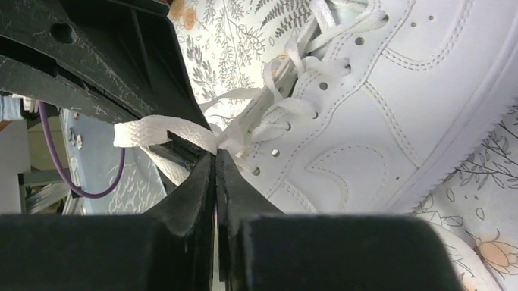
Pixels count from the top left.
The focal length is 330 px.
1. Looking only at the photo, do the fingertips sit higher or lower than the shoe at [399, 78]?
lower
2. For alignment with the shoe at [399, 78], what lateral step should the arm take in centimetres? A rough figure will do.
right 8 cm
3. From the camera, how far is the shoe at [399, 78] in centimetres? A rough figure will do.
15 cm
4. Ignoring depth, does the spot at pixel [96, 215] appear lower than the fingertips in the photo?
yes
